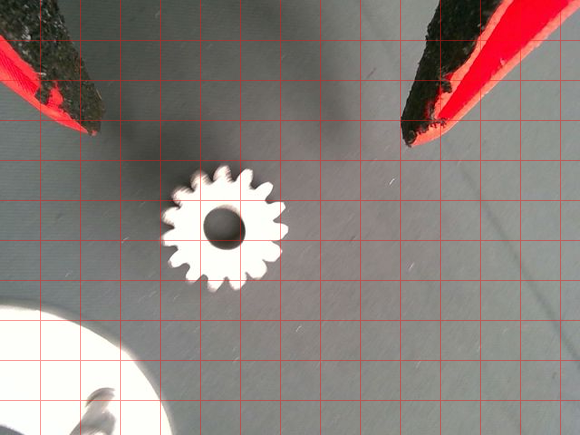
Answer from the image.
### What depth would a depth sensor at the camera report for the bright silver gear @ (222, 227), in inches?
5.5 in

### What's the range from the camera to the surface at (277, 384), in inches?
5.8 in

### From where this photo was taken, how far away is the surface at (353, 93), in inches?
5.7 in

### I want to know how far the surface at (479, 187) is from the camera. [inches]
6.1 in

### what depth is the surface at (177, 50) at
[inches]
5.3 in

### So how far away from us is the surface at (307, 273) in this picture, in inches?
5.8 in

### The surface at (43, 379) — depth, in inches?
5.1 in

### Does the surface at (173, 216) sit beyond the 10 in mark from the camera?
No

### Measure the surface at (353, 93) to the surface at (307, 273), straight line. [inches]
3.0 in

